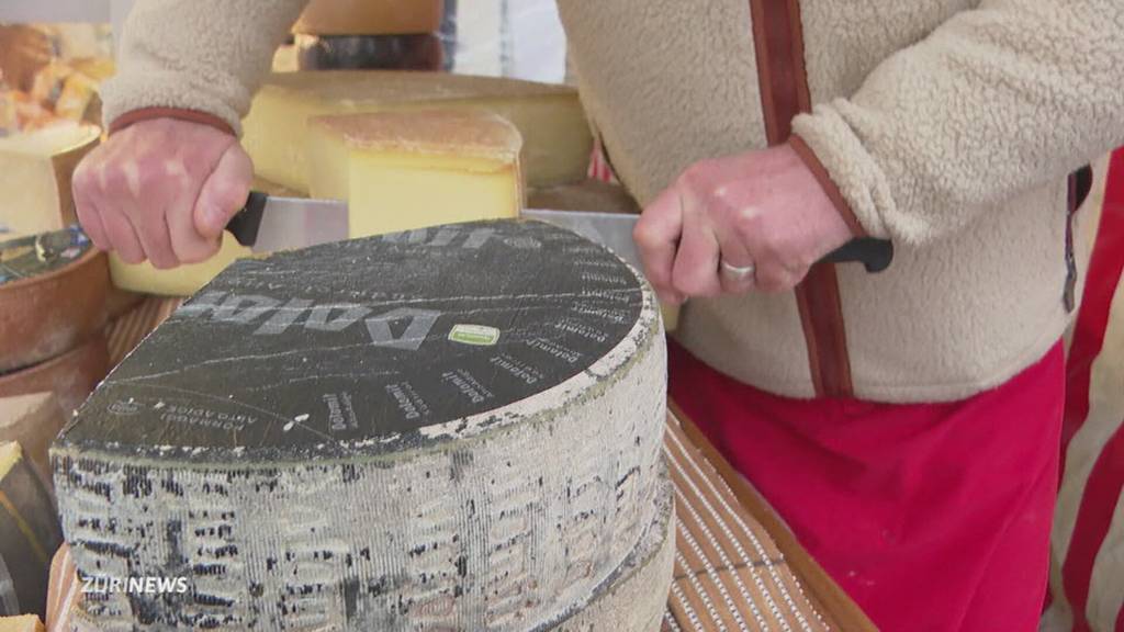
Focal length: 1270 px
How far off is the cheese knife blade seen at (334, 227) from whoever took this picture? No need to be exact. 897 mm
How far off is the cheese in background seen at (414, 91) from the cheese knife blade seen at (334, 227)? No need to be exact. 310 mm
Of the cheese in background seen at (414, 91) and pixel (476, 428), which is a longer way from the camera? the cheese in background seen at (414, 91)
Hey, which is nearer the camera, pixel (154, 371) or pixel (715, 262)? pixel (154, 371)
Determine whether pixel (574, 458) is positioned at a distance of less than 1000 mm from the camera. yes
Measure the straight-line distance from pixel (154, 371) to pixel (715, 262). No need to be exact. 362 mm
